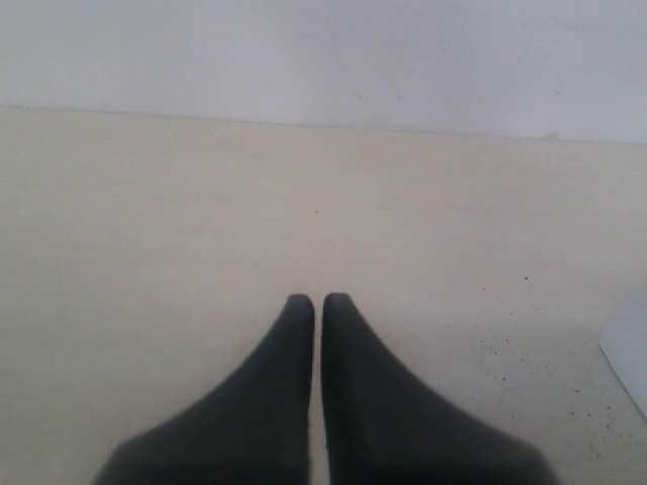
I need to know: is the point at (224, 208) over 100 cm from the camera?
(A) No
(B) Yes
A
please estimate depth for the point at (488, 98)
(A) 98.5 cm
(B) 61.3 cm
B
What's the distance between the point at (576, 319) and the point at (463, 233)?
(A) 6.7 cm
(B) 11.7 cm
B
